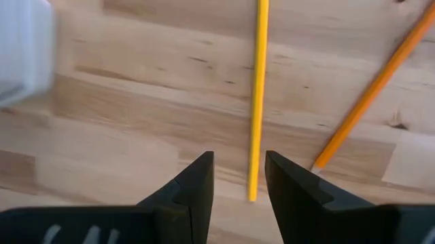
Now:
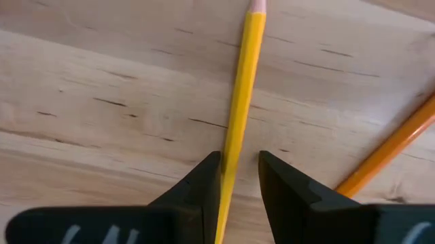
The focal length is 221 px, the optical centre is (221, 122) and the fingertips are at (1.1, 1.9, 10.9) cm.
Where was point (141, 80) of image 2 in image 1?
[214, 44]
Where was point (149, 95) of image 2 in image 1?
[220, 53]
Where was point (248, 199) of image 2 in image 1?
[281, 127]
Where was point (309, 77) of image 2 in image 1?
[316, 34]
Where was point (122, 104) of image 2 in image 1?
[204, 61]
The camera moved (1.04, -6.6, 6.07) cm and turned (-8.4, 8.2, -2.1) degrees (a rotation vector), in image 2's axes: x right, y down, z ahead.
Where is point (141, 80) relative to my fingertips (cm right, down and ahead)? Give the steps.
In image 1: (214, 44)
Lens distortion: small
Corrected for the turn = (214, 44) rotated by (8.4, -8.2, 2.1) degrees = (184, 3)
Disparity in y = 3 - 80 = -77 px
Pixels from centre = 3 - 122 = -119 px
Depth = (focal length * move down - pixels from centre * move ahead) / disparity = (221 * (-6.6) - (-119) * 6.07) / (-77) = (-1458.6 - (-722.33)) / (-77) = -736.27 / (-77) = 9.6 cm
Right of the camera = (x - centre x) * depth / focal length = (141 - 221) * 9.6 / 221 = -3.5 cm
Down from the camera = (y - centre y) * depth / focal length = (80 - 122) * 9.6 / 221 = -1.8 cm
Offset = (right, down, depth) - fingertips = (-3.5, -1.8, 9.6) - (1.1, 1.9, 10.9) = (-4.6, -3.7, -1.3) cm
Between the fingers? no
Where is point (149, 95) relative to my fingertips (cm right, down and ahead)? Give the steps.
In image 1: (220, 53)
Lens distortion: small
Corrected for the turn = (220, 53) rotated by (8.4, -8.2, 2.1) degrees = (190, 14)
Disparity in y = 14 - 95 = -81 px
Pixels from centre = 14 - 122 = -108 px
Depth = (focal length * move down - pixels from centre * move ahead) / disparity = (221 * (-6.6) - (-108) * 6.07) / (-81) = (-1458.6 - (-655.56)) / (-81) = -803.04 / (-81) = 9.9 cm
Right of the camera = (x - centre x) * depth / focal length = (149 - 221) * 9.9 / 221 = -3.2 cm
Down from the camera = (y - centre y) * depth / focal length = (95 - 122) * 9.9 / 221 = -1.2 cm
Offset = (right, down, depth) - fingertips = (-3.2, -1.2, 9.9) - (1.1, 1.9, 10.9) = (-4.3, -3.1, -1.0) cm
Between the fingers? no
